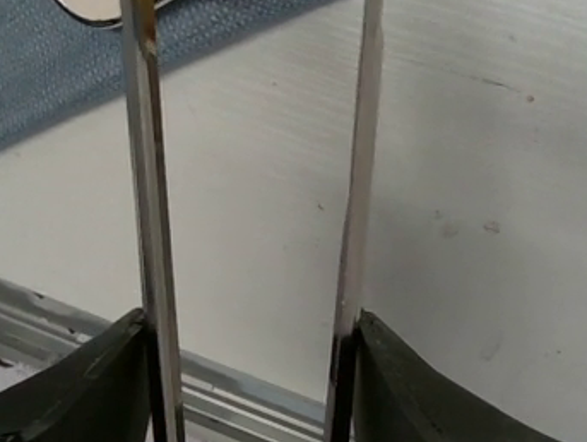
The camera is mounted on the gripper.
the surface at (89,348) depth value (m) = 0.116
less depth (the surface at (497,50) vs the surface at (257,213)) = surface at (497,50)
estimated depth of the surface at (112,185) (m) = 0.286
